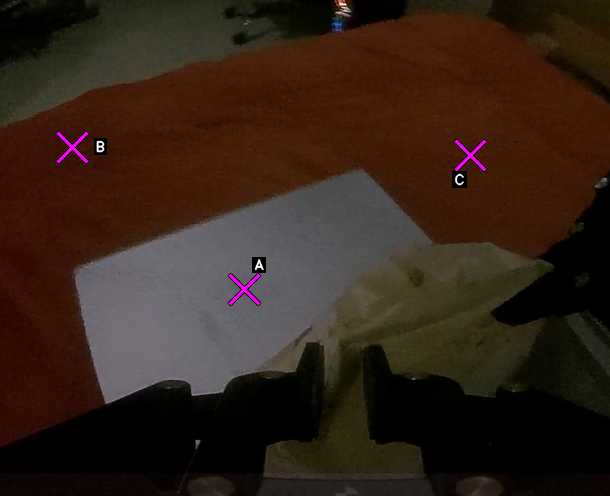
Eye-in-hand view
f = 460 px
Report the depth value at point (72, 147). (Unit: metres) 0.638
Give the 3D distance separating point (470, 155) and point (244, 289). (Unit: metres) 0.392
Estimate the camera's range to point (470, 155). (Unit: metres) 0.627
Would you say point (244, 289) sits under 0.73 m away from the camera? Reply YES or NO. YES
